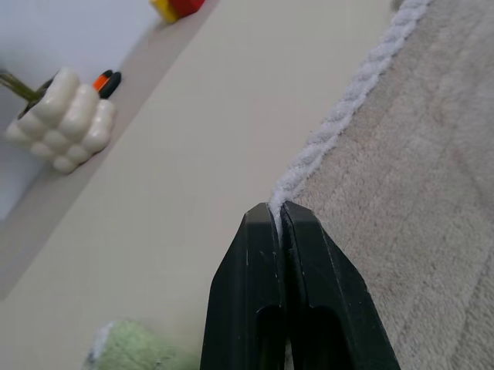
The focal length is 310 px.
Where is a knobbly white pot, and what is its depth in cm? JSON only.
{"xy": [65, 119], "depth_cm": 33.3}
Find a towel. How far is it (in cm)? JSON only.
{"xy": [409, 223], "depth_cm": 9.8}
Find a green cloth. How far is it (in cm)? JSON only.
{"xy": [132, 349], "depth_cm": 12.1}
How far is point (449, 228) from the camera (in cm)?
9.3
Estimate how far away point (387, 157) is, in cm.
11.4
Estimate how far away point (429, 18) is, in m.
0.145
